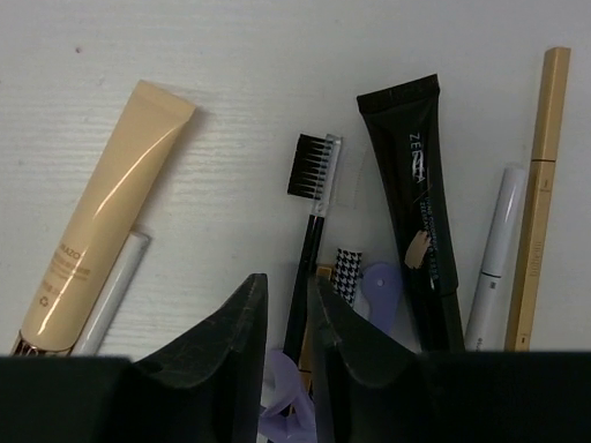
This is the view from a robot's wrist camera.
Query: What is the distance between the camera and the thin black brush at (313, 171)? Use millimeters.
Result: It's 164 millimeters away.
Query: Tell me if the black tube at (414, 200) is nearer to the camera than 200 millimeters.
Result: Yes
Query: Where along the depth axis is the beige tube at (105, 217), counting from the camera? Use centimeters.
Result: It's 15.0 centimeters away.
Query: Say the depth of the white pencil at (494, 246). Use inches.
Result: I'd say 6.6 inches.
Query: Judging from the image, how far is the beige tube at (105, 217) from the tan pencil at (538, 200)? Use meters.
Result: ~0.153 meters
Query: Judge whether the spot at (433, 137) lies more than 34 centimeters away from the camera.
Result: No
